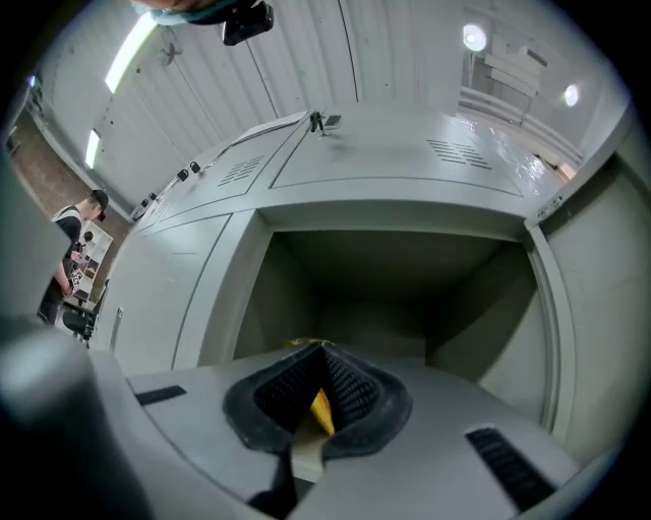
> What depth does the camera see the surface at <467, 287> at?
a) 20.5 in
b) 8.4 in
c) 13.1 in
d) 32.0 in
b) 8.4 in
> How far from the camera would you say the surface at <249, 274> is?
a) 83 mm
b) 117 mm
b) 117 mm
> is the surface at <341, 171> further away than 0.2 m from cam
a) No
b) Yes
a) No
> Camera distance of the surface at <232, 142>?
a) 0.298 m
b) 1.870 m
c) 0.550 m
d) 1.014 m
a) 0.298 m
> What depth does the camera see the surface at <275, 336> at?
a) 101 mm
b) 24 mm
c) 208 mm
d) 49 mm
c) 208 mm
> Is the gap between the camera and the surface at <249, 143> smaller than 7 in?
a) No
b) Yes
a) No
